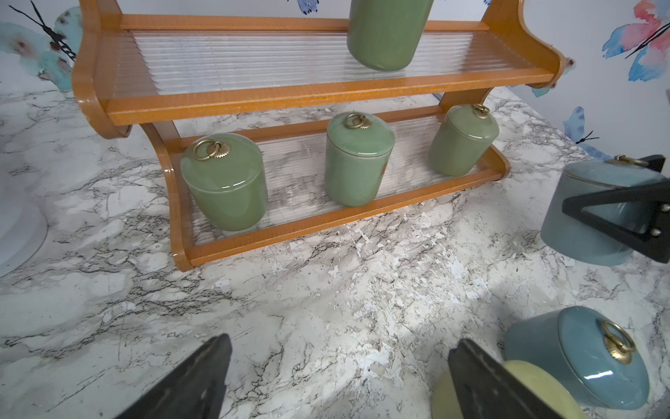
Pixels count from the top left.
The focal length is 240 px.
from the fingertips, is the sage green canister @ [468, 131] under 0.6 meters away
1: No
2: Yes
Answer: 2
For the blue canister @ [571, 341], what's the left/right correction for the gripper?
1: 0.20 meters left
2: 0.20 meters right
Answer: 2
Along the approach direction, how far is the blue canister @ [571, 341] past the fingertips?
1: 0.07 meters
2: 0.03 meters
3: 0.05 meters
4: 0.11 meters
Answer: 1
